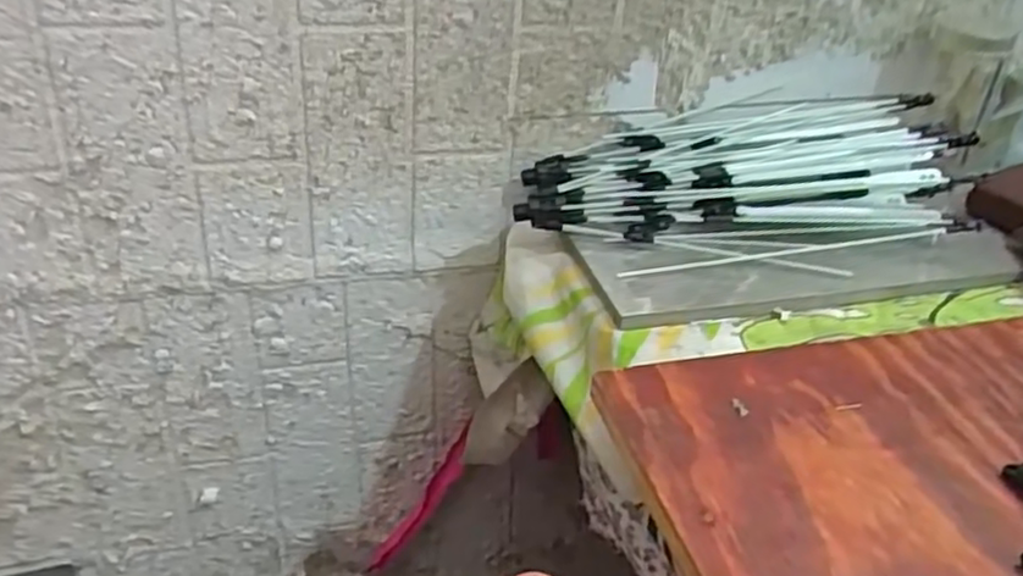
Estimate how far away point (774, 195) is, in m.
0.583
